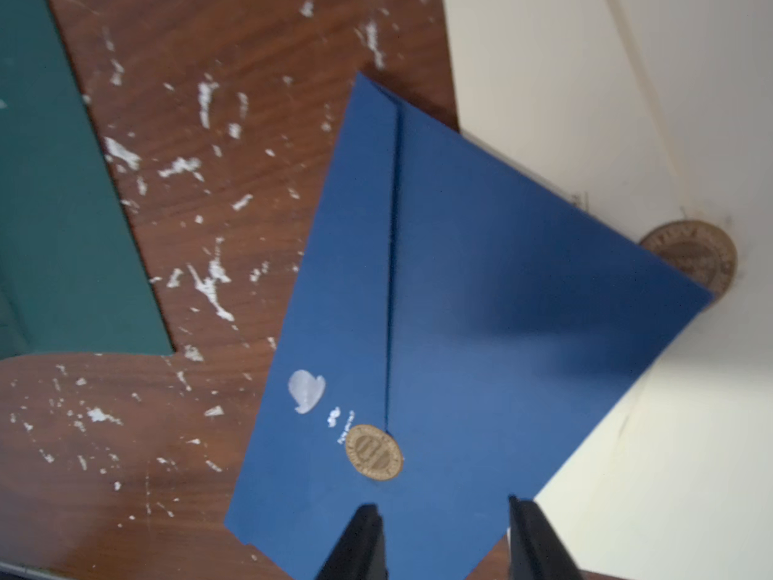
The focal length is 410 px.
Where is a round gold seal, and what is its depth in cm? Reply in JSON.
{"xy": [373, 451], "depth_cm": 16.5}
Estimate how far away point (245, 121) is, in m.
0.152
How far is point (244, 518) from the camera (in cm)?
21.0
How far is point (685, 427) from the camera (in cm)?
12.1
